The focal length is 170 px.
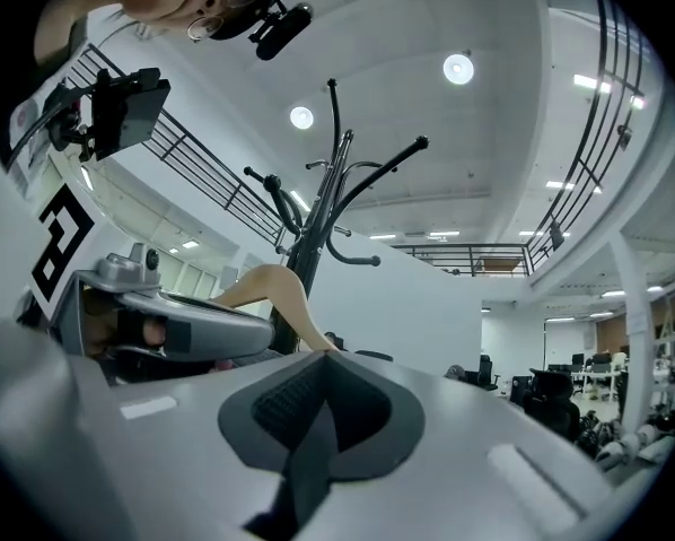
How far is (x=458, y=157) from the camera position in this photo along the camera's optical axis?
348.7 centimetres

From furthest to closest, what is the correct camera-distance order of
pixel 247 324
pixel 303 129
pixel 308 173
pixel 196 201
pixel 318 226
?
1. pixel 308 173
2. pixel 303 129
3. pixel 196 201
4. pixel 318 226
5. pixel 247 324

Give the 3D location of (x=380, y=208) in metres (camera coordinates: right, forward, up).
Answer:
(1.577, 5.859, 2.243)

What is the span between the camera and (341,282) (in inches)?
100.62

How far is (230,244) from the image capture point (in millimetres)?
3191

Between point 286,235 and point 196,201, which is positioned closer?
point 196,201

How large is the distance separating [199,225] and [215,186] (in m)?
0.805

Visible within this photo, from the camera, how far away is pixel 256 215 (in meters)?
3.461

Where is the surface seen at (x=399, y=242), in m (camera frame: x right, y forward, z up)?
(2.477, 6.594, 1.131)

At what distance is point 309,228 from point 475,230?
24.977 ft

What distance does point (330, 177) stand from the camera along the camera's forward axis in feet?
1.120

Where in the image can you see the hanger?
(271, 294)

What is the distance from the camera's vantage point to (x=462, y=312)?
1.873 meters

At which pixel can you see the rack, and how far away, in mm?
(324,197), 318 mm

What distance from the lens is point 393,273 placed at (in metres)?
2.412

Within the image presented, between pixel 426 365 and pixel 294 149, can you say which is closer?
pixel 426 365

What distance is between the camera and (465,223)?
17.500 ft

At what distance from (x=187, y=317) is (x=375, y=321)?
7.376ft

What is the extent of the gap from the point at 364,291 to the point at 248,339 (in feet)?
7.683
